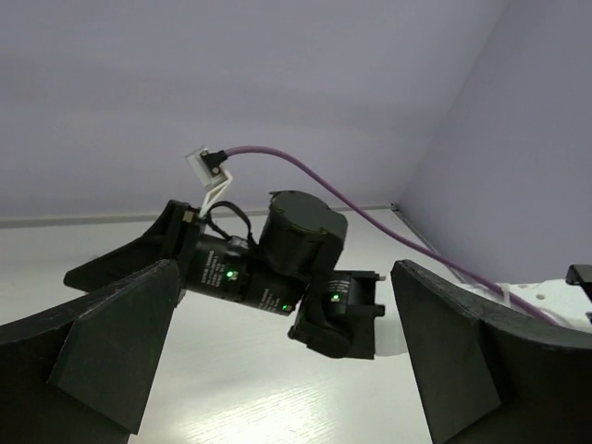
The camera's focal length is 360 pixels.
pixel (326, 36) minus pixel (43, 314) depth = 59.9 cm.
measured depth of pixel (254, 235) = 79.8 cm.
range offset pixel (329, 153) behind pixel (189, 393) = 39.1 cm.
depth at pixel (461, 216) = 95.7 cm.
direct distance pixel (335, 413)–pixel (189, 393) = 21.5 cm.
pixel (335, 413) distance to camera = 53.6 cm.
